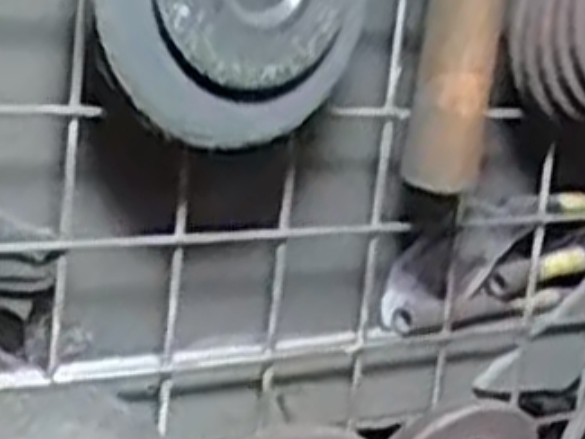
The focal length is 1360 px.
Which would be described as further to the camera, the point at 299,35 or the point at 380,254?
the point at 380,254

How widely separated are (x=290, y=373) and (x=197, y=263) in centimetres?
7.2

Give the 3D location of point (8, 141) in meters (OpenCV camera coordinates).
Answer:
(-0.111, -0.031, 0.526)

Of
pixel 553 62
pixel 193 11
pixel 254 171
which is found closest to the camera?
pixel 193 11

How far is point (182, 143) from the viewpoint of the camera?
52.8cm

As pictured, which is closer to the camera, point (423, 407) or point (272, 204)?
point (272, 204)

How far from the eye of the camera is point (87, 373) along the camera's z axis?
1.822ft

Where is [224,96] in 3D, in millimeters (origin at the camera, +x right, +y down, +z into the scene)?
(-26, -47, 519)

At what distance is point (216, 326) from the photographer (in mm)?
589

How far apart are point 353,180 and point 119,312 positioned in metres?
0.134

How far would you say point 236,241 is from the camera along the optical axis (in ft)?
1.900

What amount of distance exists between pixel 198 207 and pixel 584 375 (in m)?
0.271

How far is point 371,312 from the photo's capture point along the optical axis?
2.132 feet

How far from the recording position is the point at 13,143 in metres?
0.528

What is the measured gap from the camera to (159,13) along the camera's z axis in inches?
19.68

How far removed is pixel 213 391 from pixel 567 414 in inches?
8.73

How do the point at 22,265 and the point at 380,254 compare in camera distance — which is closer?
the point at 22,265

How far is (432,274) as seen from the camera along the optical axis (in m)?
0.669

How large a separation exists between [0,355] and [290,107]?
0.153 meters

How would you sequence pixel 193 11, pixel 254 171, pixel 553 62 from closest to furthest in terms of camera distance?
pixel 193 11, pixel 254 171, pixel 553 62

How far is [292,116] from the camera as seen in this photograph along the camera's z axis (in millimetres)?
544

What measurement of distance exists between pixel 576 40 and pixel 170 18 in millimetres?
205

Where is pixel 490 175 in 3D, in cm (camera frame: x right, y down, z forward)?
(9.7, -2.2, 67.7)
